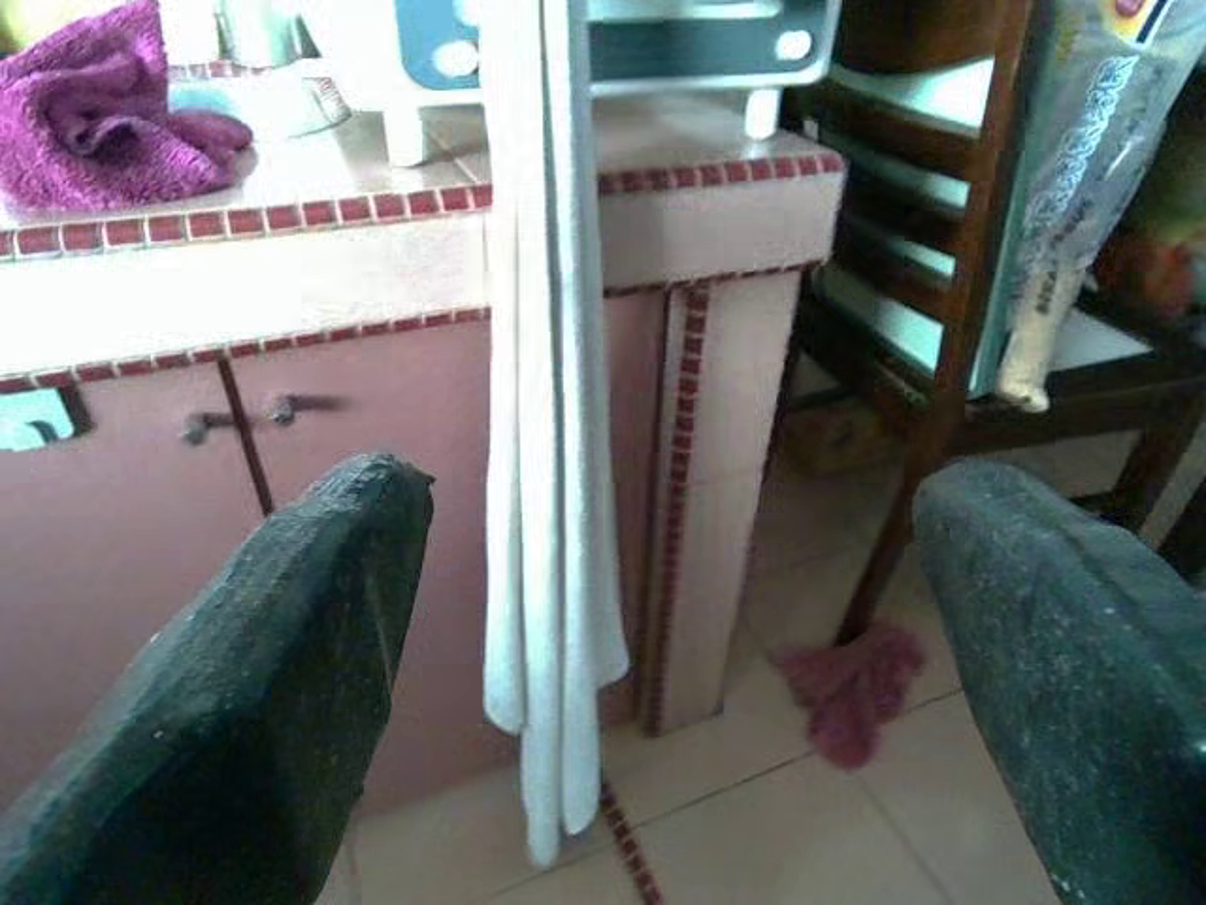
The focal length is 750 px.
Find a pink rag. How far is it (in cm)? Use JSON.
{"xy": [850, 691], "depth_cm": 101.9}
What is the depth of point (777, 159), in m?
0.535
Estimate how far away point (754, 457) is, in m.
0.736
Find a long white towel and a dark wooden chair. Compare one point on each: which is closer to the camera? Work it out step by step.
Long white towel: pixel (545, 378), depth ~ 48.0 cm
Dark wooden chair: pixel (961, 321), depth ~ 74.8 cm
Compare the depths: 48.0 < 74.8
Closer to the camera: long white towel
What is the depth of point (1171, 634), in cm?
6.2
